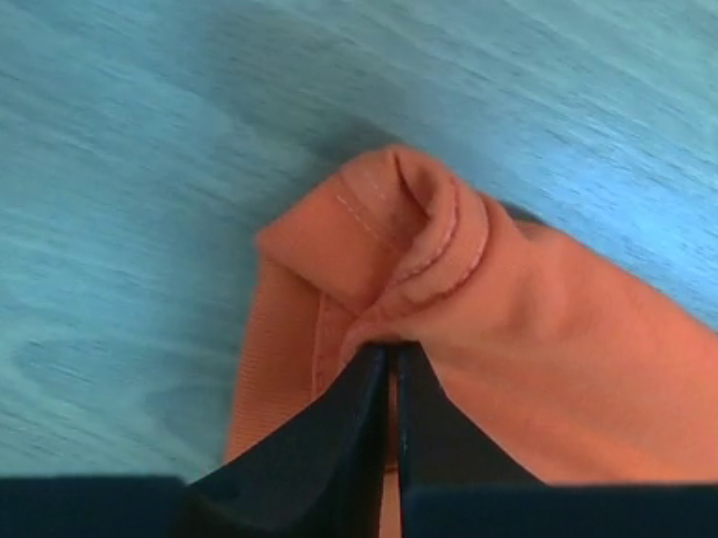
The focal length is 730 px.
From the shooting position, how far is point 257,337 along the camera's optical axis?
0.15 meters

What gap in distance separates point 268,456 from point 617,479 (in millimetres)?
107

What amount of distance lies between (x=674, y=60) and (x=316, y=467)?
0.11 m

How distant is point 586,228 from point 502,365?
0.03 metres

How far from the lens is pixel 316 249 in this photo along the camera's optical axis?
14.2cm

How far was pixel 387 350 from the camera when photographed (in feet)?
0.45

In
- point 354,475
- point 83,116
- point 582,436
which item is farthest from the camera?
point 582,436

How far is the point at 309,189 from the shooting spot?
14.3 cm

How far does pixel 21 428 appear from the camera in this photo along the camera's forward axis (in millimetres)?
152

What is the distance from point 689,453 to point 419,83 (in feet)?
0.34

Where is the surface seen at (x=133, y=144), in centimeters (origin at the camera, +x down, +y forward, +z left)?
(-2.3, 13.8, 4.1)

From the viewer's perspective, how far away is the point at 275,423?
6.02 inches

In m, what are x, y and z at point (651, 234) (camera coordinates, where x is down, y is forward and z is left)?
(-0.007, 0.152, -0.063)

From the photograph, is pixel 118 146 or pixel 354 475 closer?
pixel 354 475

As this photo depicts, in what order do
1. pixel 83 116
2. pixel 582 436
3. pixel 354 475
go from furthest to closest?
pixel 582 436 → pixel 83 116 → pixel 354 475

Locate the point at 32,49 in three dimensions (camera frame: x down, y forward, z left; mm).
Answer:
(-39, 132, 57)

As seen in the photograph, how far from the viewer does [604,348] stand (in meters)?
0.15

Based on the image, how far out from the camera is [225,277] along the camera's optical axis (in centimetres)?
14.7

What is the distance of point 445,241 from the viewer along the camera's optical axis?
0.452 feet

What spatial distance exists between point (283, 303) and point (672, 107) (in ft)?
0.29

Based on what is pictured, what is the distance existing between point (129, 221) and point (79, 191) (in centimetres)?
1.0

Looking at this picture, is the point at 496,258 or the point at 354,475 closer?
the point at 354,475

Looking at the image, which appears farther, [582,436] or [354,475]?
[582,436]
